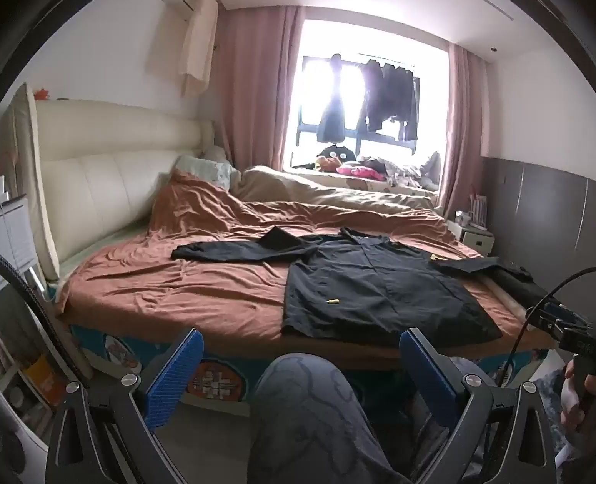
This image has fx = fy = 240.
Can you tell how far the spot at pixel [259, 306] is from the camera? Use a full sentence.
Looking through the camera, the spot at pixel [259, 306] is about 50 cm away.

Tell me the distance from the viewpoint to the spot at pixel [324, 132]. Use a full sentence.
The range from the camera to the spot at pixel [324, 132] is 215 cm.

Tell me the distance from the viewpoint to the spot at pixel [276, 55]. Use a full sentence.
Along the camera's viewing axis, the spot at pixel [276, 55] is 153 cm out.

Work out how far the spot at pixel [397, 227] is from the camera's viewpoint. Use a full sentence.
The z-distance from the camera to the spot at pixel [397, 227] is 117 cm.

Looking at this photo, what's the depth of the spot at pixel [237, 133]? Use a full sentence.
The spot at pixel [237, 133] is at a depth of 179 cm.

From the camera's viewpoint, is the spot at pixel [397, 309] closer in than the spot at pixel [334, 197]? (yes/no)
yes

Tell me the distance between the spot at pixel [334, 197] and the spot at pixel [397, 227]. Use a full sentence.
Going straight from the spot at pixel [334, 197] to the spot at pixel [397, 227] covers 46 cm.

